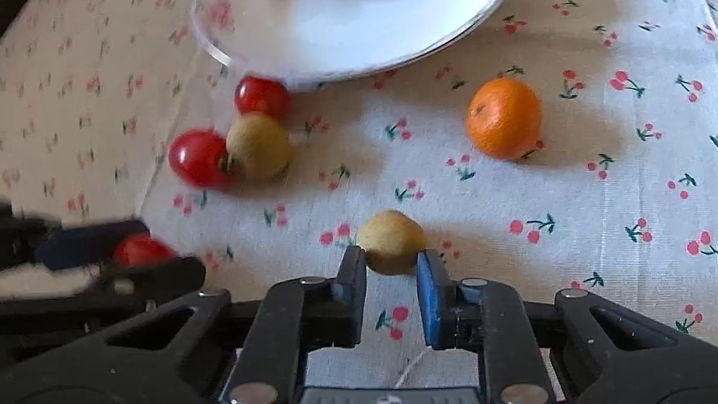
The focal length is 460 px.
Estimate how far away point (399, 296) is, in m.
0.18
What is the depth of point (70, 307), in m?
0.10
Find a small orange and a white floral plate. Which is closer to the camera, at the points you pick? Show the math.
Small orange: at (506, 111), depth ≈ 18.3 cm
White floral plate: at (306, 33), depth ≈ 25.1 cm
Compare the depths: 18.3 < 25.1
Closer to the camera: small orange
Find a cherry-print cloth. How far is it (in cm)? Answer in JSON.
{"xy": [650, 195], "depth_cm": 18.3}
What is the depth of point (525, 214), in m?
0.19
